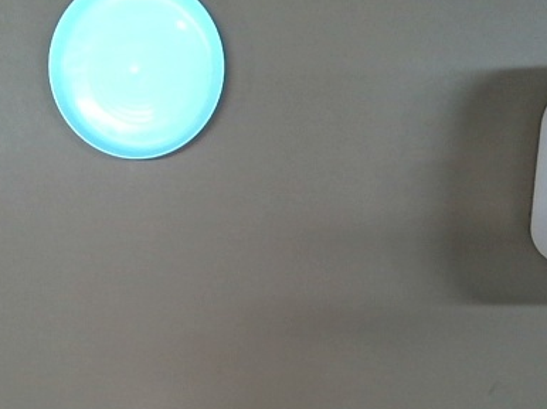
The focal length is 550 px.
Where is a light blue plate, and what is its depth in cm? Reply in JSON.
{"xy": [135, 48], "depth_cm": 58.0}
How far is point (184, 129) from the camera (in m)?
0.59
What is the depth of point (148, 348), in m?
0.65
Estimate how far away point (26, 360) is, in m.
0.66
